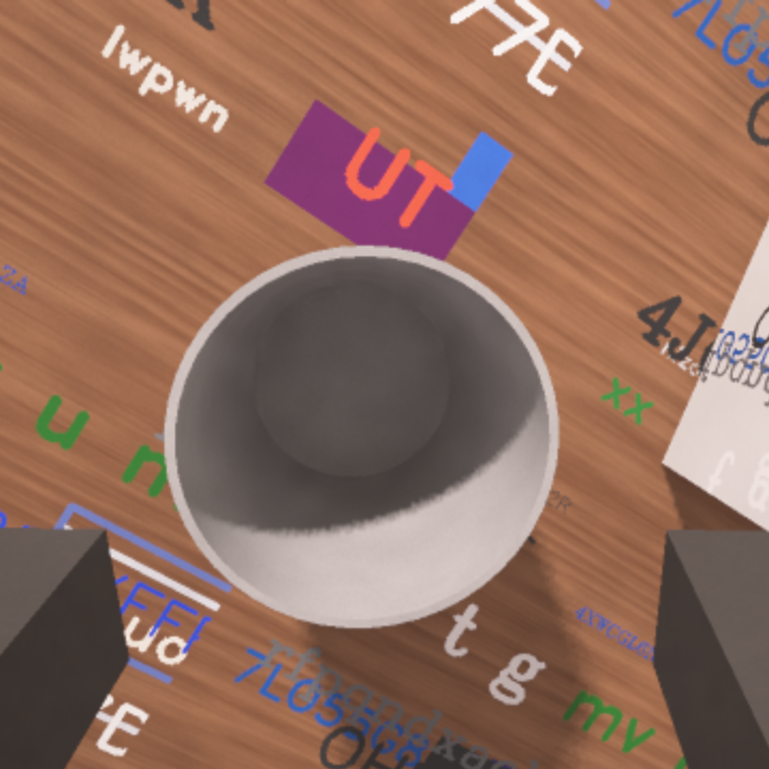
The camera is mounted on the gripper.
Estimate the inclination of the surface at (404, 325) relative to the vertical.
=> 90 degrees
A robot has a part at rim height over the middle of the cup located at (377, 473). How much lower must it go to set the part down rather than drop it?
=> 7.6 centimetres
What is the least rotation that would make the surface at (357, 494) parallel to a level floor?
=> 78 degrees
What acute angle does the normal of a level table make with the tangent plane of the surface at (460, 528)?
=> 4 degrees
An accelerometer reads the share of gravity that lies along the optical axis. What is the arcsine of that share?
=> 79 degrees
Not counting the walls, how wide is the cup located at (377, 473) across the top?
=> 7.6 centimetres
